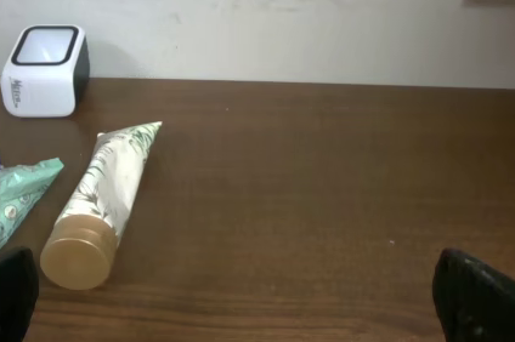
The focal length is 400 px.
> For the quickest grab of the tube, should the gripper parked at the right or left edge of the picture be used?
left
> Suppose the robot wants the tube dead centre in its view. Should it rotate the camera right or left?
left
